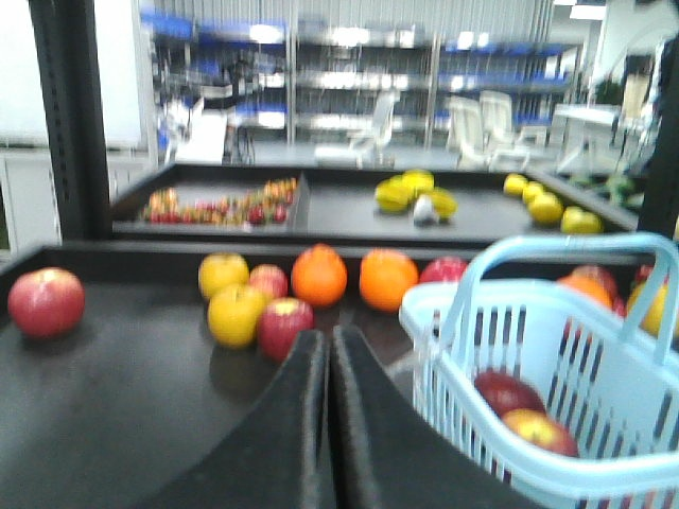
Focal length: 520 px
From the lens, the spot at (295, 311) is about 683mm away.
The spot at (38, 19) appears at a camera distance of 833mm.
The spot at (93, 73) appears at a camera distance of 895mm.
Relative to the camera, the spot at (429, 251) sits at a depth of 918mm.
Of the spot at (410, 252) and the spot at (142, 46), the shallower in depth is the spot at (410, 252).
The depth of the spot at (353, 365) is 98mm.
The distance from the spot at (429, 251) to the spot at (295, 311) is 328mm.
